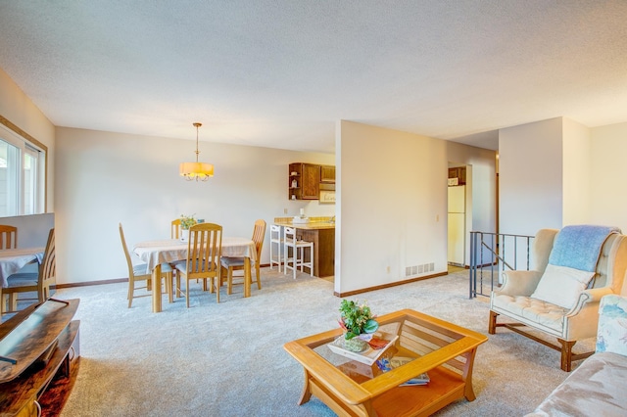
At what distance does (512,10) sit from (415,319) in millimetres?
2115

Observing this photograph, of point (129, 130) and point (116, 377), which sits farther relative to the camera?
point (129, 130)

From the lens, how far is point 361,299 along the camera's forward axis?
13.8ft

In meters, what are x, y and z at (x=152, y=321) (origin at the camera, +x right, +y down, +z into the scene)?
(-1.73, 1.22, 3.31)

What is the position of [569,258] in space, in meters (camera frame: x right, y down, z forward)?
(2.30, 0.45, 2.77)

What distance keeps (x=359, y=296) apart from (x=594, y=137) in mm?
4314

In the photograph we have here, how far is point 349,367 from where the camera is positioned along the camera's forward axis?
181cm

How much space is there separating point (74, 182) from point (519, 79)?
584cm

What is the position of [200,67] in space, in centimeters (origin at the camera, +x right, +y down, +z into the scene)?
(-94, -118, 257)

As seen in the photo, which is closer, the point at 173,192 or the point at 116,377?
the point at 116,377

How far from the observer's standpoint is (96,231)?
480 cm

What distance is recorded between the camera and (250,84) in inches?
117

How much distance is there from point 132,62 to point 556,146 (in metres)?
5.04

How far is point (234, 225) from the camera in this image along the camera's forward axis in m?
5.97

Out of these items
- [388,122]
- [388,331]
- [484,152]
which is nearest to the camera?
[388,331]

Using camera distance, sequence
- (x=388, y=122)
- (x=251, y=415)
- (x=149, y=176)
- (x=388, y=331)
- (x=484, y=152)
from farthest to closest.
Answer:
1. (x=484, y=152)
2. (x=149, y=176)
3. (x=388, y=122)
4. (x=388, y=331)
5. (x=251, y=415)

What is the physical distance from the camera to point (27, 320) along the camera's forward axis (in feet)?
5.43

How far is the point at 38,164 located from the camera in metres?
3.98

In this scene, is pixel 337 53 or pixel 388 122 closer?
pixel 337 53

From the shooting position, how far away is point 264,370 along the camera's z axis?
7.65 ft

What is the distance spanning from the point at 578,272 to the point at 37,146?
5.86 metres

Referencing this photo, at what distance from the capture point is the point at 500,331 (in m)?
3.04

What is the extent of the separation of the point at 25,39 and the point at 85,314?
2802 millimetres
